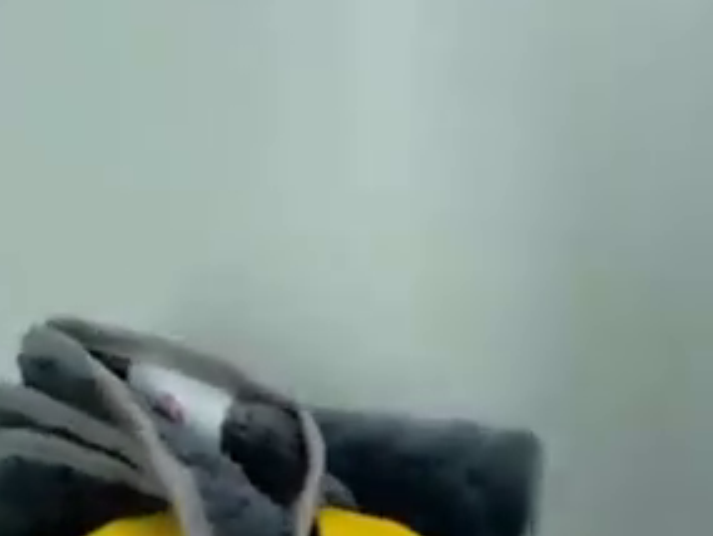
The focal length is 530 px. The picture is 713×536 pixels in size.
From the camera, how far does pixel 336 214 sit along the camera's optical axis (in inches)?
8.24

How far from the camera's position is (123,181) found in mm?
241

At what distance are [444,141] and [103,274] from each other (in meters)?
0.17

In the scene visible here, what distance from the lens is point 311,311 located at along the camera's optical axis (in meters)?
0.20

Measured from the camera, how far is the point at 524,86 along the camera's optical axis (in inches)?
8.13

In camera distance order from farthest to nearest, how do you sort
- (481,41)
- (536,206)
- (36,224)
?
(36,224), (481,41), (536,206)

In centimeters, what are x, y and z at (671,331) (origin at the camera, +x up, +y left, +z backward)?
(-2.2, -11.6, -16.6)

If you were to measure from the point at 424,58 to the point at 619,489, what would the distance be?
19.0cm

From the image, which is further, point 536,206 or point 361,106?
point 361,106

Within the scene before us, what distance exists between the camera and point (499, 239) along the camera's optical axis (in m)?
0.19

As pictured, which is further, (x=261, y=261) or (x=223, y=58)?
(x=223, y=58)

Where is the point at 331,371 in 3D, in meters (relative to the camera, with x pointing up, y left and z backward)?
(-0.038, 0.009, -0.191)

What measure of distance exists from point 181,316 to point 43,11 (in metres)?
0.29

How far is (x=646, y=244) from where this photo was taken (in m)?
0.18

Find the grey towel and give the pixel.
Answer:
(243, 494)

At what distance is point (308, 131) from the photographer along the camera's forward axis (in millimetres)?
224

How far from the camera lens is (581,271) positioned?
18.0cm

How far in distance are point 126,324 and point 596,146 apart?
0.21 m
